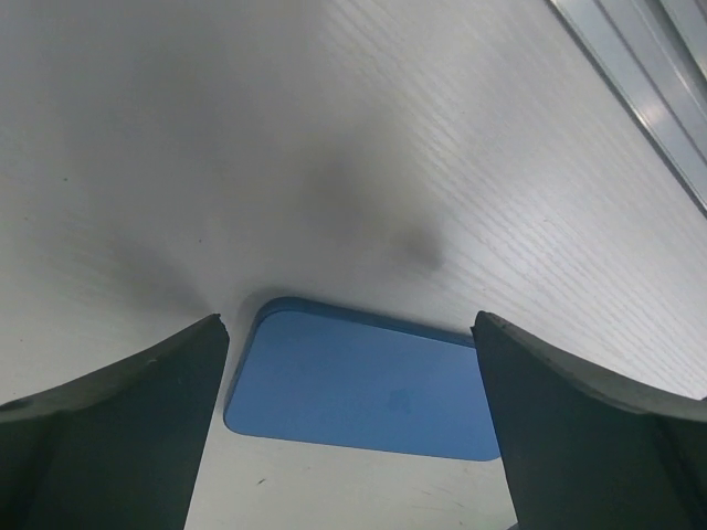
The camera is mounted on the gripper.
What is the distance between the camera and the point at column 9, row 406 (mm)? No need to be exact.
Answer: From the viewpoint of this photo, the point at column 9, row 406 is 71 mm away.
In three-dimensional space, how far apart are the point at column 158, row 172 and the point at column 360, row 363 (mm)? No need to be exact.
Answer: The vector from the point at column 158, row 172 to the point at column 360, row 363 has a length of 101 mm.
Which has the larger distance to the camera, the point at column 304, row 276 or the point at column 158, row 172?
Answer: In this photo, of the point at column 304, row 276 and the point at column 158, row 172, the more distant one is the point at column 304, row 276.
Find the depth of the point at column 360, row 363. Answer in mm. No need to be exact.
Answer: In camera coordinates, the point at column 360, row 363 has a depth of 174 mm.
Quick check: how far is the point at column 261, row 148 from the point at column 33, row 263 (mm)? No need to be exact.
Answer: The direct distance between the point at column 261, row 148 and the point at column 33, row 263 works out to 81 mm.
